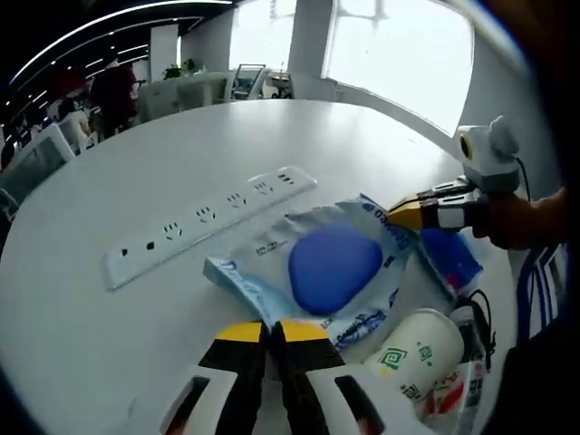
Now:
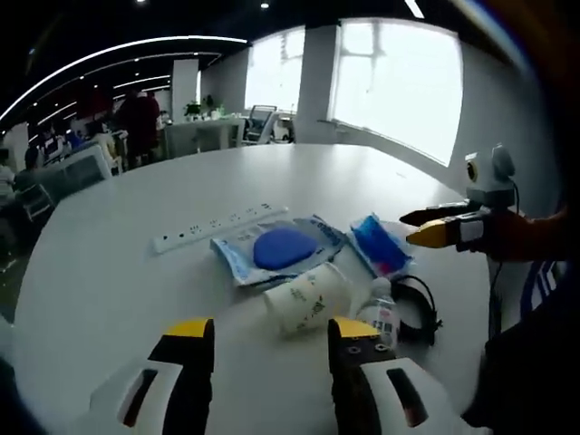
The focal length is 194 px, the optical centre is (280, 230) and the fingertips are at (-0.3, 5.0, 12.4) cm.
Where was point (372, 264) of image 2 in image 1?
[441, 275]
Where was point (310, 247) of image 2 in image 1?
[375, 258]
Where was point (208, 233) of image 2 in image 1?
[197, 236]
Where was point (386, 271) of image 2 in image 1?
[456, 285]
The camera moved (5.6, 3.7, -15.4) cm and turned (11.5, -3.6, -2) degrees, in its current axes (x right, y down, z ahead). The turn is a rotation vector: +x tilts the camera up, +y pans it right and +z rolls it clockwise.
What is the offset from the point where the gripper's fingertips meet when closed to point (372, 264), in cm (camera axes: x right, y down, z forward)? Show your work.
Match in image 1: (441, 275)
Lens distortion: too large to triangulate
Depth by eye: about 29.8 cm
Right of the camera: about 15.5 cm
Down from the camera: about 5.8 cm
From the fingertips = (right, down, depth) - fingertips = (15.5, 5.8, 29.8) - (-0.3, 5.0, 12.4) = (15.8, 0.8, 17.4) cm
Between the fingers? no
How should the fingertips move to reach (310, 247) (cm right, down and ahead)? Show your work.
Match in image 1: (375, 258)
Lens distortion: too large to triangulate
Depth by eye: about 30.5 cm
Right of the camera: about 4.8 cm
Down from the camera: about 2.8 cm
From the fingertips = (right, down, depth) - fingertips = (4.8, 2.8, 30.5) - (-0.3, 5.0, 12.4) = (5.1, -2.2, 18.1) cm
Between the fingers? no
